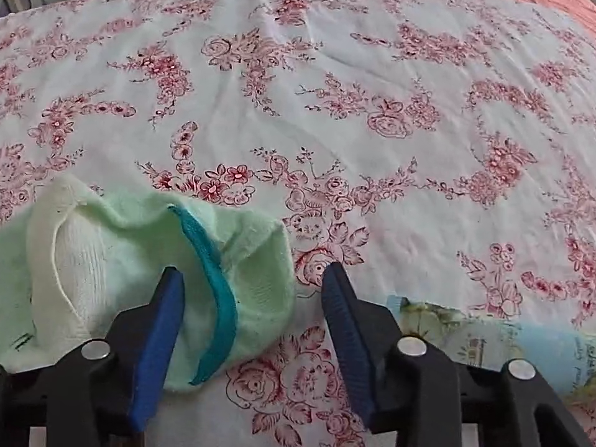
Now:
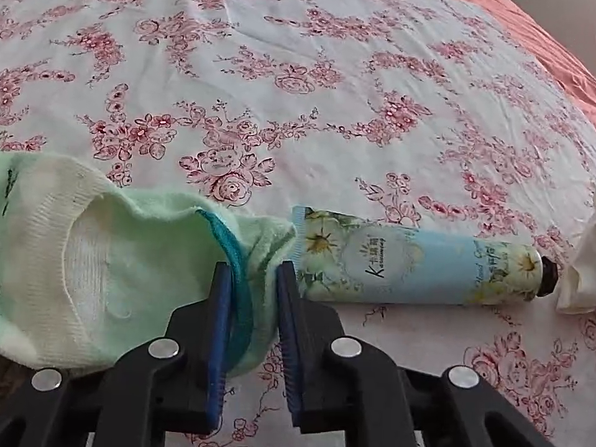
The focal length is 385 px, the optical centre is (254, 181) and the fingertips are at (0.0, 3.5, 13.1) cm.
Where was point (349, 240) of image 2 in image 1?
[448, 339]
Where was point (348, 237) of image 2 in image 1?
[447, 336]
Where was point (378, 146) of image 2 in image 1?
[482, 208]
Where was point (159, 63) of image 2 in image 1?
[232, 95]
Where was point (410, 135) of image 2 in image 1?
[515, 192]
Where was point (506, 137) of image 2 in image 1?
out of view
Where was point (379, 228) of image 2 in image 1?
[481, 326]
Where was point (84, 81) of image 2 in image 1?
[147, 117]
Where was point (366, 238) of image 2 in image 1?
[466, 338]
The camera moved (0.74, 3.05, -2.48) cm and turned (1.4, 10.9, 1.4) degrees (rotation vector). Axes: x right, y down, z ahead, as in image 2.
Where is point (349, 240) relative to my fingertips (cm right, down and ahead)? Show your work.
Match in image 1: (448, 339)
Lens distortion: too large to triangulate
Depth ≈ 13.6 cm
Right of the camera ≈ 3.5 cm
Down from the camera ≈ 2.2 cm
Offset = (right, down, depth) − fingertips = (3.5, 2.2, 13.6) − (0.0, 3.5, 13.1) = (3.5, -1.3, 0.5) cm
Is that point where the fingertips would close? maybe
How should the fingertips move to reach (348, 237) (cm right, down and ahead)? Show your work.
Match in image 1: (447, 336)
Lens distortion: too large to triangulate
Depth ≈ 13.7 cm
Right of the camera ≈ 3.5 cm
Down from the camera ≈ 2.1 cm
Offset = (right, down, depth) − fingertips = (3.5, 2.1, 13.7) − (0.0, 3.5, 13.1) = (3.5, -1.4, 0.6) cm
Is that point where the fingertips would close? maybe
